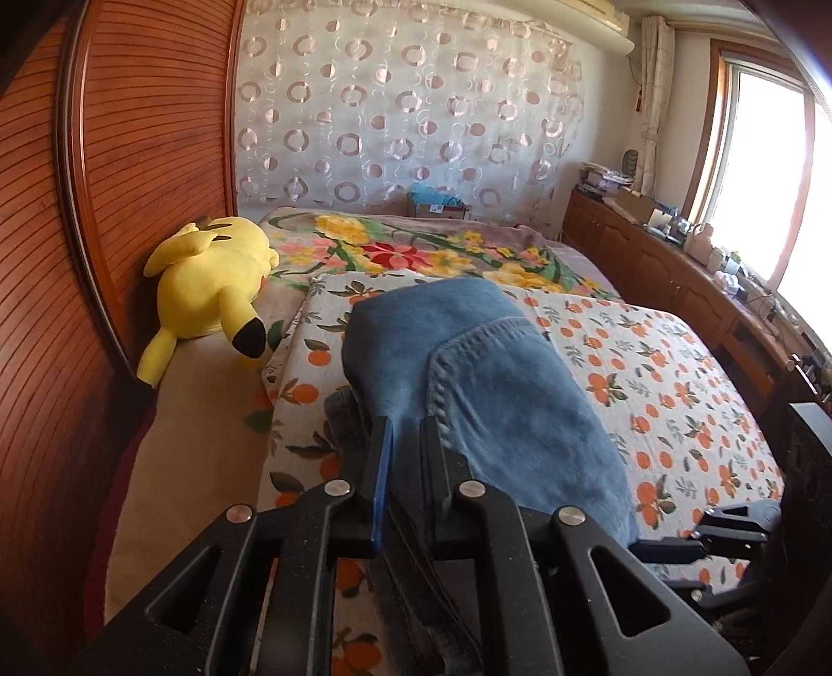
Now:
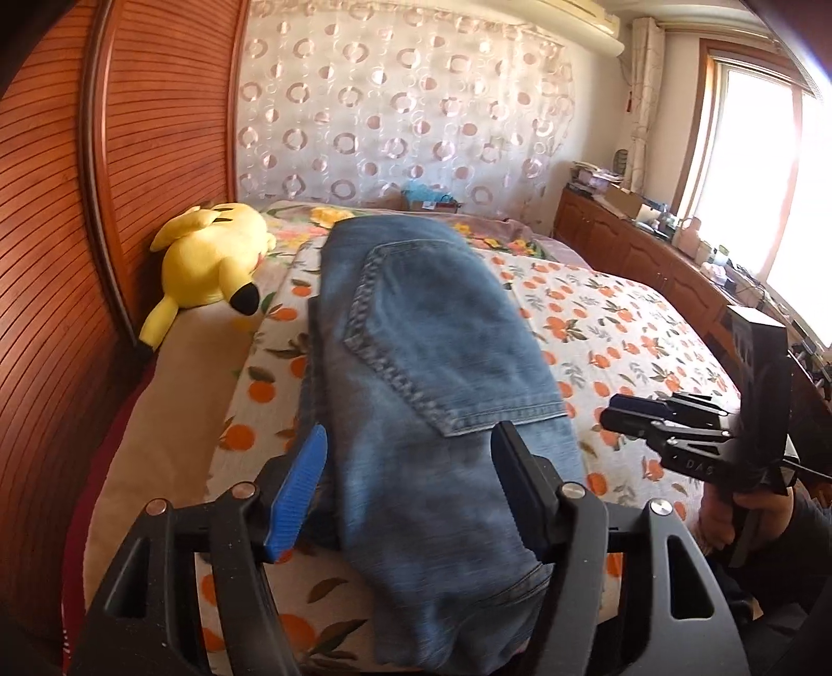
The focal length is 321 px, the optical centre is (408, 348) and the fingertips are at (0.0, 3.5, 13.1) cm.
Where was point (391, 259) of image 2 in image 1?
[458, 369]
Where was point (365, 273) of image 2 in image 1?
[431, 398]
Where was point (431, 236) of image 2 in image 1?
[489, 315]
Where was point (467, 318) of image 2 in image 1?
[554, 433]
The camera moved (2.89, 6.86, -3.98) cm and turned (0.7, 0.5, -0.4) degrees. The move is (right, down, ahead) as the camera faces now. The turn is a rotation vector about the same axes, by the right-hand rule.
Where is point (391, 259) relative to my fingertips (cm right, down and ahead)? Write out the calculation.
Match in image 1: (458, 369)
Lens distortion: small
Without the rotation = (458, 369) rotated by (-0.7, -0.5, 0.4) degrees = (455, 373)
Parallax in y = 373 - 259 = 114 px
Pixels from centre = 373 - 348 = 25 px
Depth = (focal length * move down - pixels from centre * move ahead) / parallax = (321 * 6.86 - 25 * (-3.98)) / 114 = (2202.06 - (-99.5)) / 114 = 2301.56 / 114 = 20.2 cm
Right of the camera ≈ -1.1 cm
Down from the camera ≈ -5.8 cm
Offset = (right, down, depth) - fingertips = (-1.1, -5.8, 20.2) - (0.0, 3.5, 13.1) = (-1.1, -9.3, 7.1) cm
Between the fingers? no
